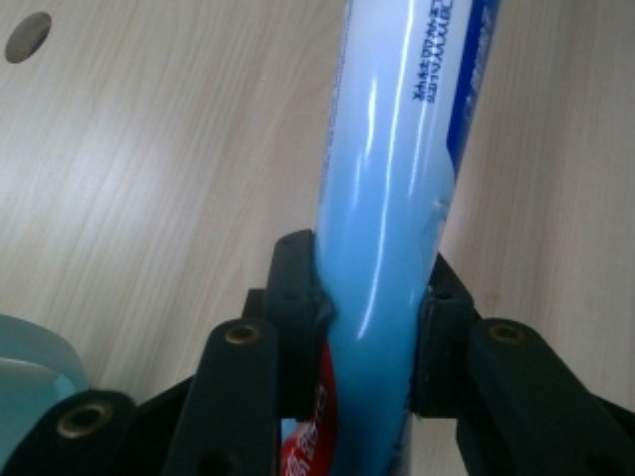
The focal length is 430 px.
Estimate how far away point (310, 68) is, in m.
0.226
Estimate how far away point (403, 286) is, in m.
0.079
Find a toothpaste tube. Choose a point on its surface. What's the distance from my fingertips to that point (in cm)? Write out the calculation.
Where the fingertips would meet: pixel (346, 266), depth: about 11.4 cm
Toothpaste tube: pixel (415, 42), depth: about 7.0 cm
Forward = object depth - fingertip depth = 7.0 - 11.4 = -4.4 cm
Right of the fingertips: about 0.8 cm
Down from the fingertips: about -3.9 cm
Total distance = sqrt(forward^2 + right^2 + down^2) = sqrt((-4.4)^2 + 0.8^2 + (-3.9)^2) = 5.9 cm
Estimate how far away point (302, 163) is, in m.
0.209
